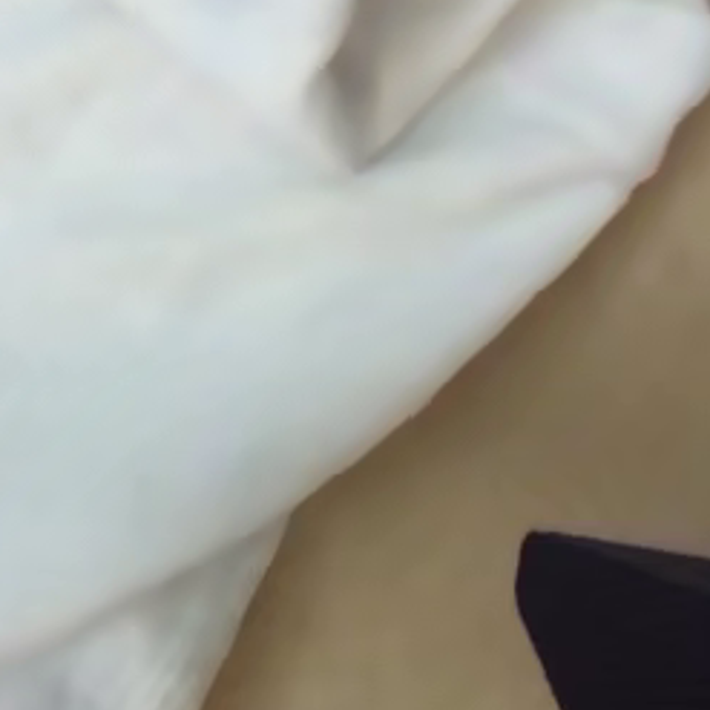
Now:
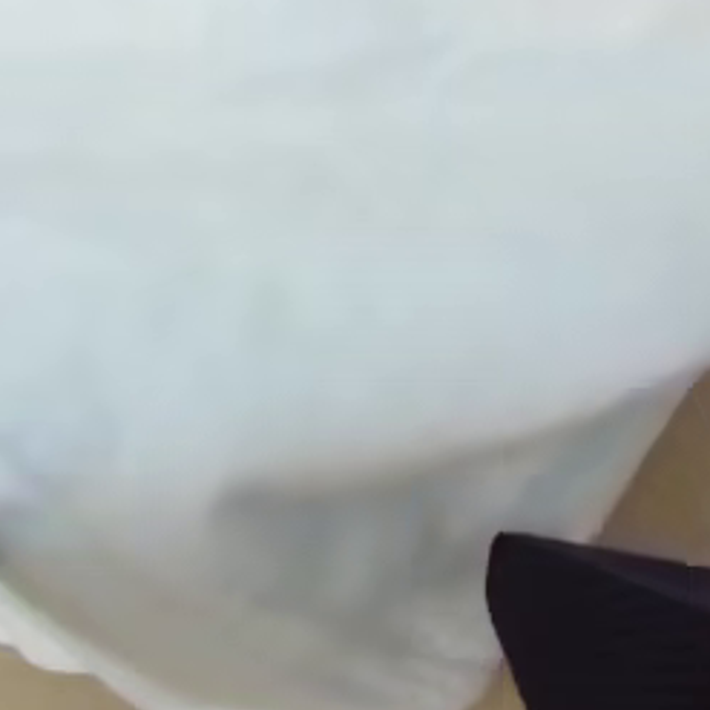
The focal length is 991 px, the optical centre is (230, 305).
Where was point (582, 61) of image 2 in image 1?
[139, 331]
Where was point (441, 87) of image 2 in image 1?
[44, 370]
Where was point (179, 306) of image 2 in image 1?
out of view
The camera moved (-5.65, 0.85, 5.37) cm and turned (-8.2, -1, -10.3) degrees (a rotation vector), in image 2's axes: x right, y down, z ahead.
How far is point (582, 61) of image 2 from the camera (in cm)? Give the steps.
In image 1: (139, 331)
Lens distortion: too large to triangulate
Depth ≈ 11.9 cm
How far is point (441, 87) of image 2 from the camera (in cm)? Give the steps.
In image 1: (44, 370)
Lens distortion: too large to triangulate
Depth ≈ 12.2 cm
